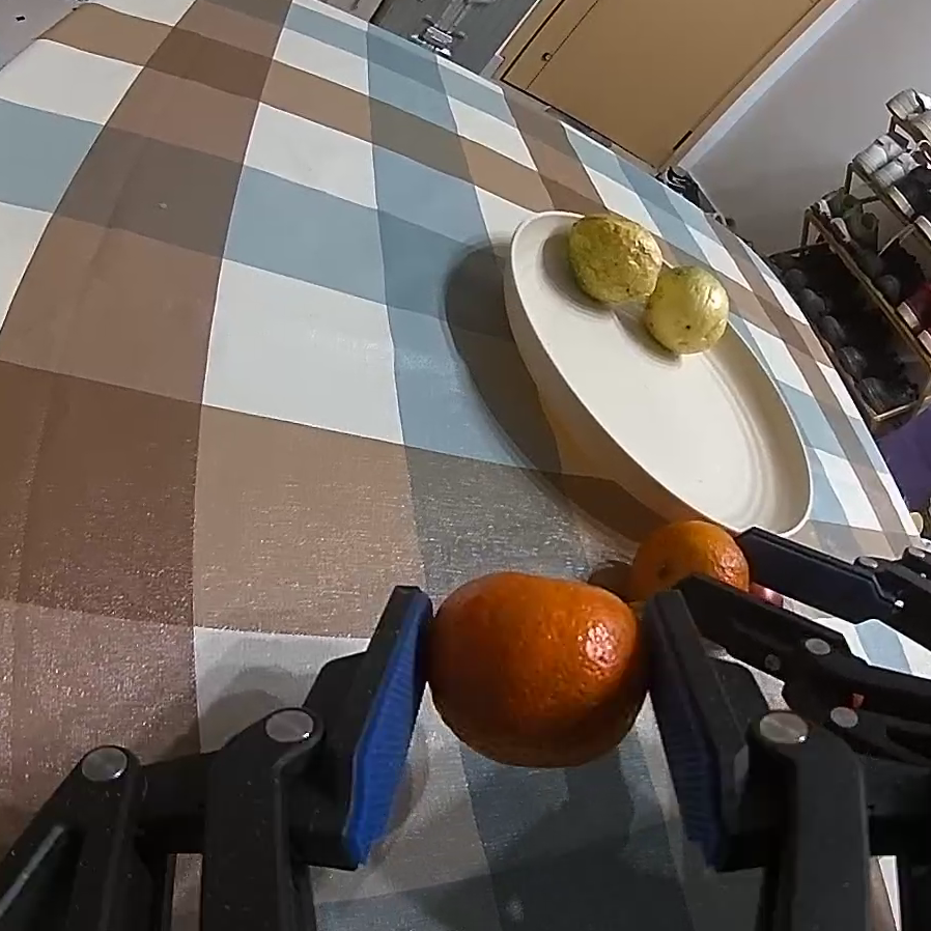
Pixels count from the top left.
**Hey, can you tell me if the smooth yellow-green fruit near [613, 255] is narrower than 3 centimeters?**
No.

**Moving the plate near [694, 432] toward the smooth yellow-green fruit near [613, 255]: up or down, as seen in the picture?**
Up.

